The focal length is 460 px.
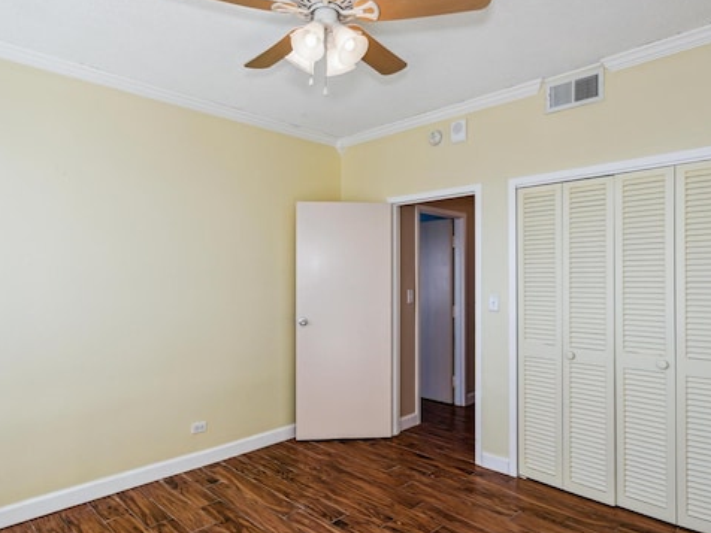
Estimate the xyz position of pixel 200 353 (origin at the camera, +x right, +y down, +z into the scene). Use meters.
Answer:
(-1.11, 0.62, 3.22)

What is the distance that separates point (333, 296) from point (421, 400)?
1.91m

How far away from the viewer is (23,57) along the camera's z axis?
8.15 feet

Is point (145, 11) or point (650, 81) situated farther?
point (650, 81)

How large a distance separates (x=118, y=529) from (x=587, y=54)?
3681 millimetres

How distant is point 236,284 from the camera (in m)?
3.44

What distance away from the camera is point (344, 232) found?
3752 millimetres

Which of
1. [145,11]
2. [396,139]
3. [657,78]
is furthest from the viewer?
[396,139]

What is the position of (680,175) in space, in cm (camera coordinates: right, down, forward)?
(171, -48, 246)

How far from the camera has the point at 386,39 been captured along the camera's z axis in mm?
2431

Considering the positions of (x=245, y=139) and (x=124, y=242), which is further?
(x=245, y=139)

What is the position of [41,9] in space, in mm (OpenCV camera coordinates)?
(-1475, -1203, 2119)

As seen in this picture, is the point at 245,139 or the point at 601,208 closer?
the point at 601,208

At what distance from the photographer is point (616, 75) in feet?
8.81

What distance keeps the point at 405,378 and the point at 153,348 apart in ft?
7.04

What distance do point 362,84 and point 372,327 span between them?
186 centimetres

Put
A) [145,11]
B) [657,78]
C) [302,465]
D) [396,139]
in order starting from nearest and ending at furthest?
[145,11]
[657,78]
[302,465]
[396,139]

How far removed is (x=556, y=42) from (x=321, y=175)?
215cm

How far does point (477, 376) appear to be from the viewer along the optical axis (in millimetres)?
3275

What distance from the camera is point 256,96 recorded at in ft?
10.4

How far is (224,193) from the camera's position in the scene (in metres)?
3.38

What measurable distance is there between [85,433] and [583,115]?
140 inches

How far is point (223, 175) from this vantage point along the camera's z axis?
3.38 m
